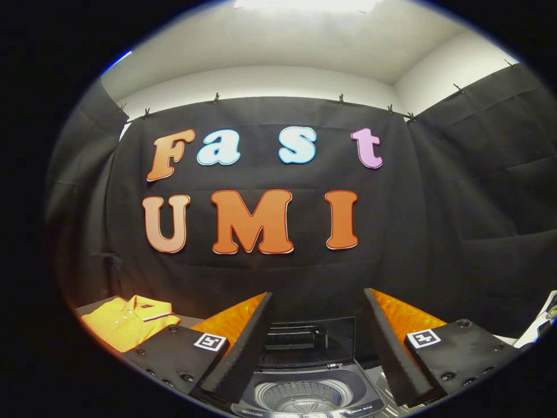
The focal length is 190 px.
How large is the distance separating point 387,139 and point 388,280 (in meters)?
0.982

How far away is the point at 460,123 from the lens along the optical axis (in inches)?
24.24

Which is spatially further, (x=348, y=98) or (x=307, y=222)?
(x=348, y=98)

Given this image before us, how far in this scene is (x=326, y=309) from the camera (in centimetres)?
77.6

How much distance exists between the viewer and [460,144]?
2.131 feet

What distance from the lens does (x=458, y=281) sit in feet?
1.892

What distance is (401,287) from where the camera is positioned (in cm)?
78.7

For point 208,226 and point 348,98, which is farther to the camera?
point 348,98

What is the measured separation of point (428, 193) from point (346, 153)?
1.921 feet

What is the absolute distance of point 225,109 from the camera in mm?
1028

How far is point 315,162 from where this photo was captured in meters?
0.931

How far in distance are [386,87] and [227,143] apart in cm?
189.0

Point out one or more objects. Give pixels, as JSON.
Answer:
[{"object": "worktop", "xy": [94, 305]}, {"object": "washing machine", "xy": [305, 389]}, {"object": "yellow shirt", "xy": [122, 325]}]

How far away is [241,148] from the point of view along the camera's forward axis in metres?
0.955

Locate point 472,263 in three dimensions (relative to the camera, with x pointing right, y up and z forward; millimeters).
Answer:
(939, -313, 525)

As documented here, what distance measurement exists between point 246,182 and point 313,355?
0.837m

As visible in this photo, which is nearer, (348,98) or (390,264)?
(390,264)

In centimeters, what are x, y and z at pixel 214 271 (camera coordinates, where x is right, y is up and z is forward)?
(-30.7, -32.0, 80.7)
